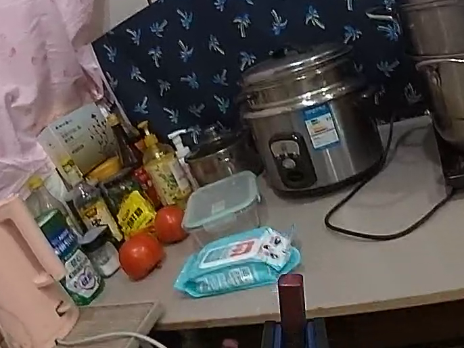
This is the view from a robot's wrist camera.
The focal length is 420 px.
Drag the rice cooker at <316, 121> horizontally toward the nearest side edge of the frame. Which of its sides is at the front, right or left?
Right

A gripper sweeps horizontally across the image from the left edge to the right edge. Which does it pass first, the wipes pack at <235, 266> or the rice cooker at <316, 121>?
The wipes pack

If the robot must leave behind whichever item appears nearer the bottom of the photo, which of the wipes pack at <235, 266> or the rice cooker at <316, 121> does it take?
The rice cooker

